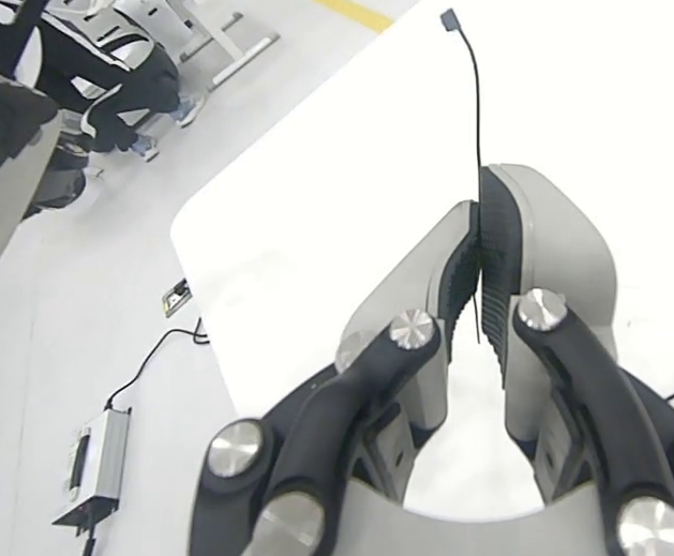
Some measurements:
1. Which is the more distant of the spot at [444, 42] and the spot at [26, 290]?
spot at [26, 290]
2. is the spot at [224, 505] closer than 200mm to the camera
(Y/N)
Y
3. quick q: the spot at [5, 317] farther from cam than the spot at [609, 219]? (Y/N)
Y
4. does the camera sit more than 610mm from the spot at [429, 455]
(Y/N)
N
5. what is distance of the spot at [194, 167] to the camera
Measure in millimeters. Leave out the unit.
2441
